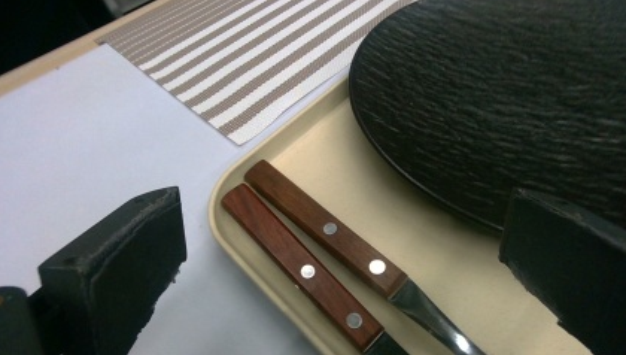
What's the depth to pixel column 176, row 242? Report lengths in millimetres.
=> 84
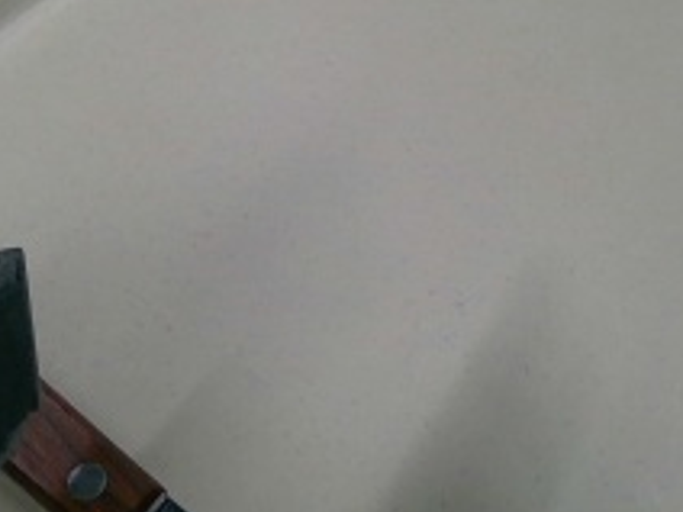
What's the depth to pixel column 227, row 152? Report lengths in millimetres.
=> 160
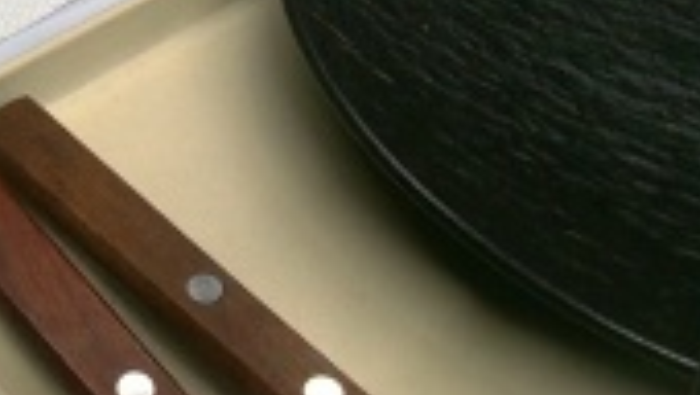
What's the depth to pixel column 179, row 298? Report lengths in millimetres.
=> 147
